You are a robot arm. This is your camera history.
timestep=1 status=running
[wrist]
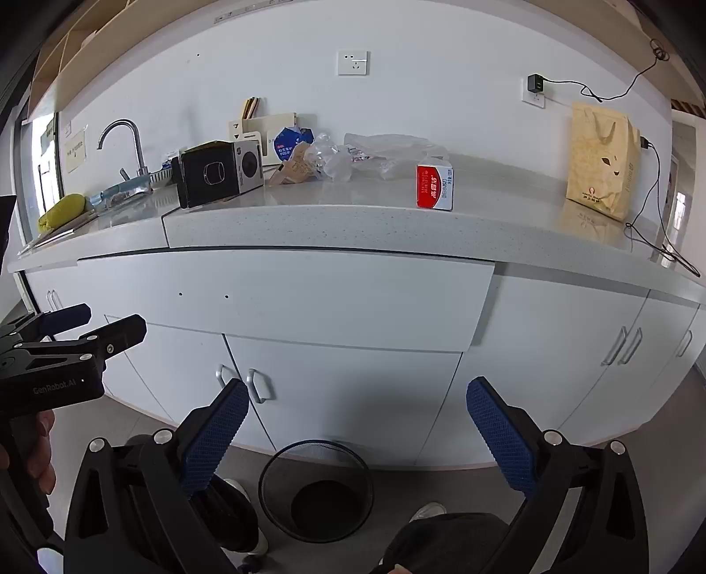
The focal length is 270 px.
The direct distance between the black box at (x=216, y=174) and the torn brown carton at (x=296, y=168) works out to 12.6 centimetres.
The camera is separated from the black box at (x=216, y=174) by 31.0 centimetres.
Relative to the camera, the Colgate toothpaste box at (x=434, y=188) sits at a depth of 25.6 centimetres.
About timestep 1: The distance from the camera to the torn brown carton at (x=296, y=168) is 38.0 centimetres.
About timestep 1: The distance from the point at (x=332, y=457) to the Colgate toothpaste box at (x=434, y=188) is 72.0 centimetres.
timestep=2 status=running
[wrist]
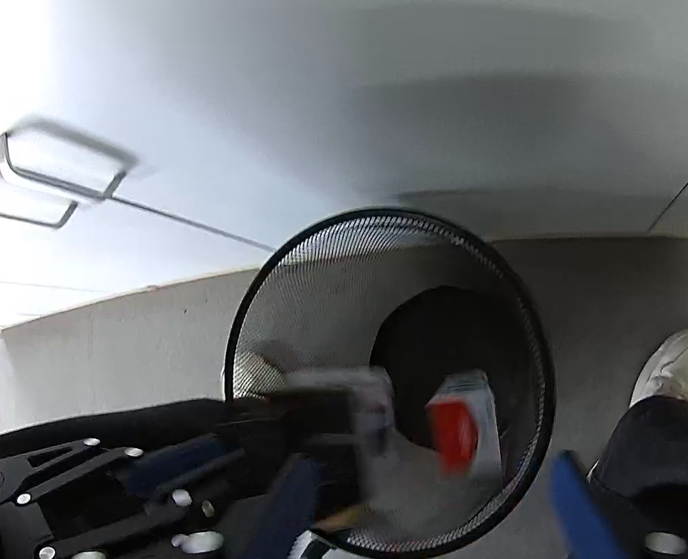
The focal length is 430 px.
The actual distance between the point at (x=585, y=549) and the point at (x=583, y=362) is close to 46.7 centimetres.
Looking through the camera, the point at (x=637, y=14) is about 7.8 centimetres away.
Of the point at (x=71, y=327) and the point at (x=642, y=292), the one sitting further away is the point at (x=71, y=327).
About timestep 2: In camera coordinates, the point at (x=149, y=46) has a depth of 10.6 centimetres.
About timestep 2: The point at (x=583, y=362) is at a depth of 45.8 centimetres.
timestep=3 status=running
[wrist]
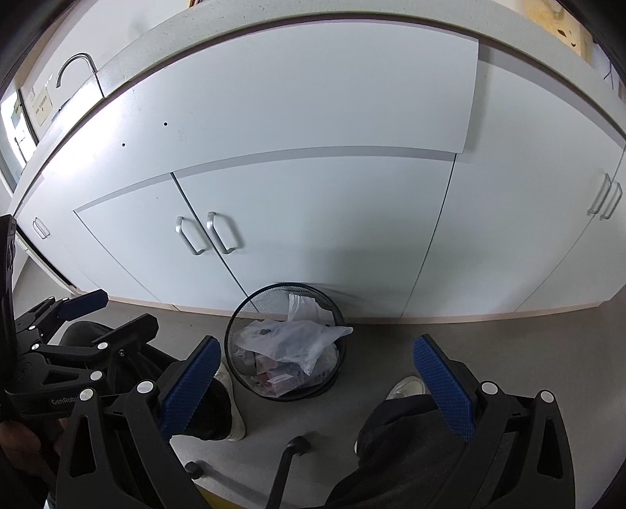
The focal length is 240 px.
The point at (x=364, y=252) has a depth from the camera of 43.3 centimetres.
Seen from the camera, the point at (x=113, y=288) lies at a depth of 72.1 centimetres.
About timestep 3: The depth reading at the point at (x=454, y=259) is 41.9 centimetres.
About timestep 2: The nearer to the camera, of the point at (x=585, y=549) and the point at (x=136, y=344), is the point at (x=585, y=549).
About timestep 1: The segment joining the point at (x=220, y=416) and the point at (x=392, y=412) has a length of 49.1 centimetres.
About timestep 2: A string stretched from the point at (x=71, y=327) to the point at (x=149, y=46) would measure 92.5 centimetres.
